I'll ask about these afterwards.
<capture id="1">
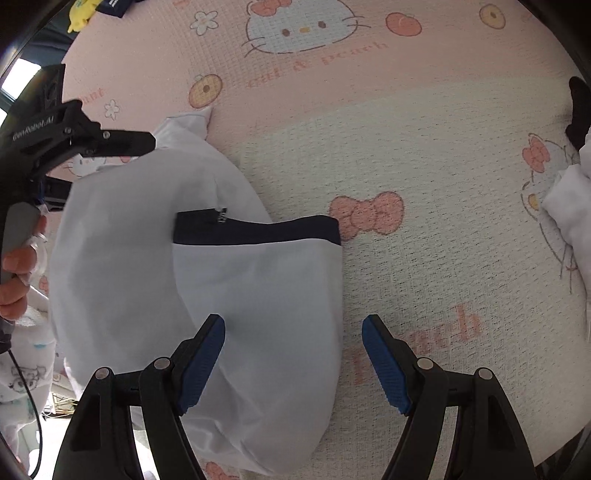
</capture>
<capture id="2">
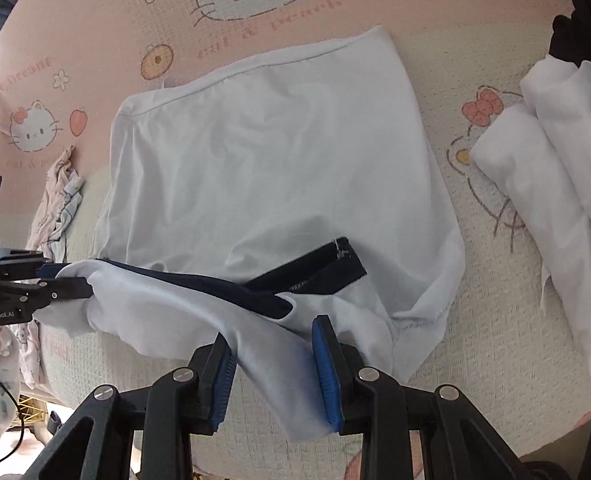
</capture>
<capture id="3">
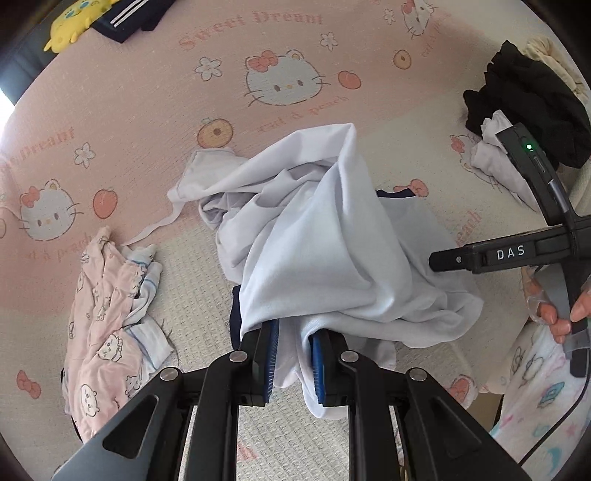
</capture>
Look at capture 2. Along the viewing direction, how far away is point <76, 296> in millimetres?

150 millimeters

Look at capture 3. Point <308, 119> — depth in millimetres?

375 millimeters

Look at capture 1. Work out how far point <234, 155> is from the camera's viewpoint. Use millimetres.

154 millimeters

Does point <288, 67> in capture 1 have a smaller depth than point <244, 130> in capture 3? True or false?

true

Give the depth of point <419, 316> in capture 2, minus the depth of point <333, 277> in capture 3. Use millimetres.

24 millimeters

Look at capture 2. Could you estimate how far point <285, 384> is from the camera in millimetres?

87 millimeters

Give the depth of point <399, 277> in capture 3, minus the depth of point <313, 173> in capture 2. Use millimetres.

-84 millimeters

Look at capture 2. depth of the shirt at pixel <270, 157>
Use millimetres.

208 millimeters

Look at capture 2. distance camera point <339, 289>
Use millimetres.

149 millimeters

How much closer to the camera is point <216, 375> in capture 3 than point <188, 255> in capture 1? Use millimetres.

52 millimeters

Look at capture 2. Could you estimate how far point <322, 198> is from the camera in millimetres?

180 millimeters

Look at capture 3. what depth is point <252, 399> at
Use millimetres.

67 millimeters

